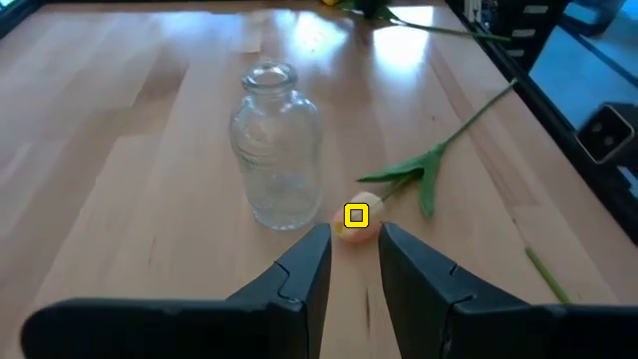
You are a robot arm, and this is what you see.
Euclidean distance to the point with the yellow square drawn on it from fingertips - 15 centimeters.
